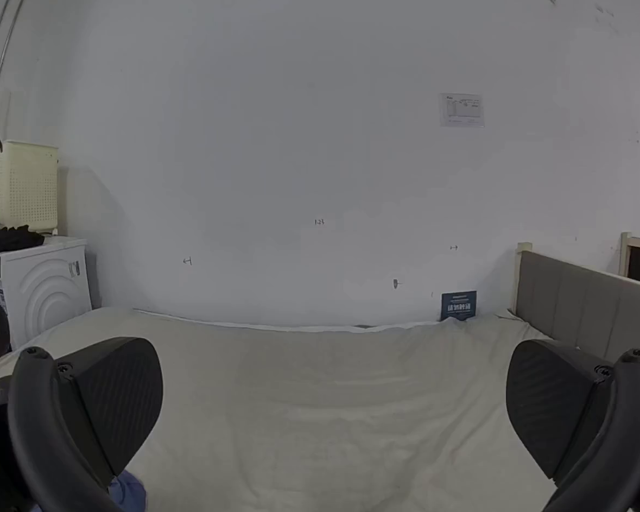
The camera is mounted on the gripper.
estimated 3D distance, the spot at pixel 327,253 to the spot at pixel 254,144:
2 ft
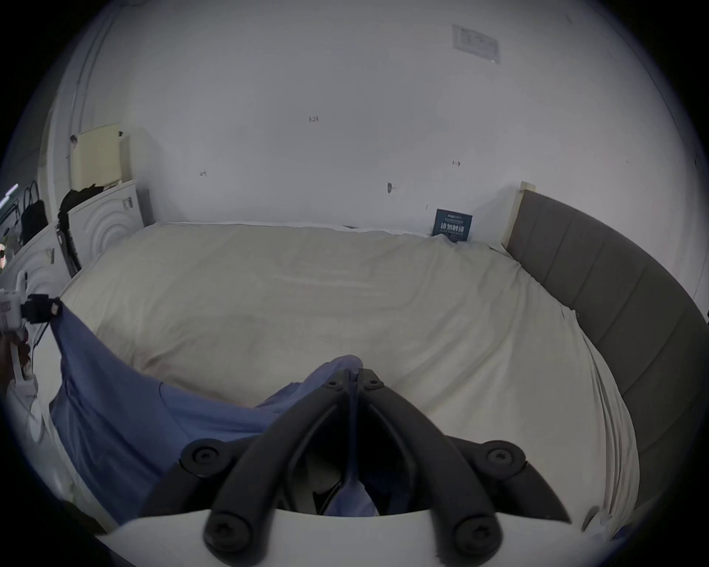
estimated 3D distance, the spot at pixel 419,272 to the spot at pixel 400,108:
2 ft
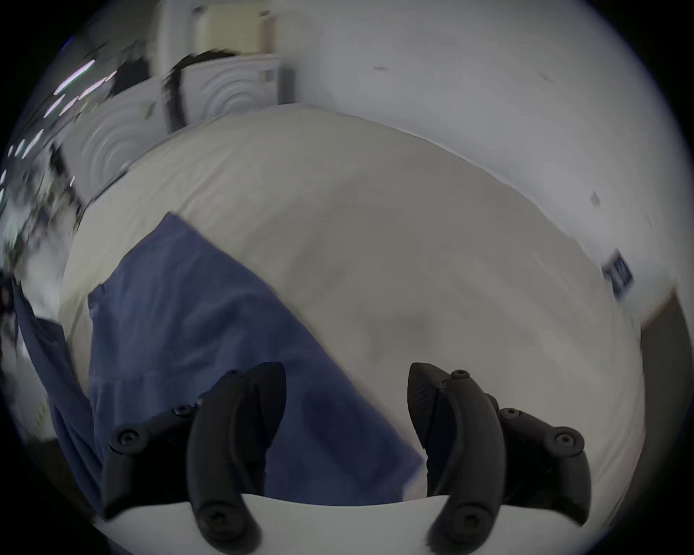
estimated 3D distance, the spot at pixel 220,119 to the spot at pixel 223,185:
2 ft
